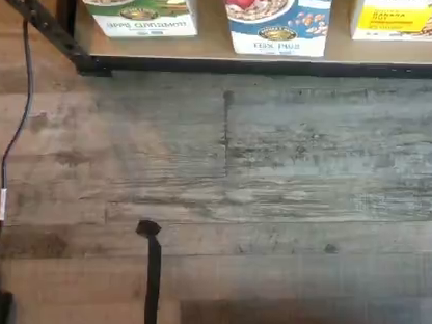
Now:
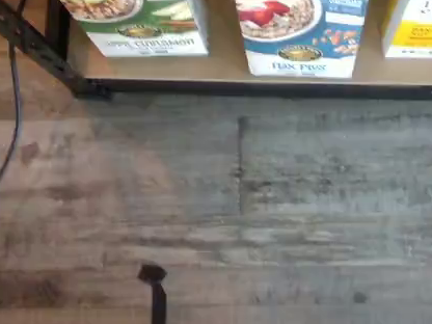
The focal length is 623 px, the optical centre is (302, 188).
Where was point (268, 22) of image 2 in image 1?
[250, 6]
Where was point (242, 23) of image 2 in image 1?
[227, 6]
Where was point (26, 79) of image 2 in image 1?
[36, 57]
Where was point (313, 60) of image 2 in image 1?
[288, 40]
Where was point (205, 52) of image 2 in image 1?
[195, 33]
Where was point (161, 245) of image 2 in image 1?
[156, 204]
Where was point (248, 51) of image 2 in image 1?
[233, 32]
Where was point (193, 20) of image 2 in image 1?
[185, 4]
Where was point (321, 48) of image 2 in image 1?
[295, 29]
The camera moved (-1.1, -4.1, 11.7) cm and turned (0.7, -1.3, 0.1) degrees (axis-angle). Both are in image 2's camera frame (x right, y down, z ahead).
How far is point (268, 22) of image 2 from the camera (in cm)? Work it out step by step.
In image 1: (250, 6)
Lens distortion: small
With the camera's turn undone = (250, 6) rotated by (-0.7, 1.3, -0.1) degrees = (264, 15)
Parallax in y = 15 - 22 = -7 px, too small to triangulate
Depth by eye ≈ 62.3 cm
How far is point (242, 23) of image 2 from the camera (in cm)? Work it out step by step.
In image 1: (227, 6)
Lens distortion: small
With the camera's turn undone = (227, 6) rotated by (-0.7, 1.3, -0.1) degrees = (241, 15)
Parallax in y = 15 - 23 = -8 px, too small to triangulate
Depth by eye ≈ 62.5 cm
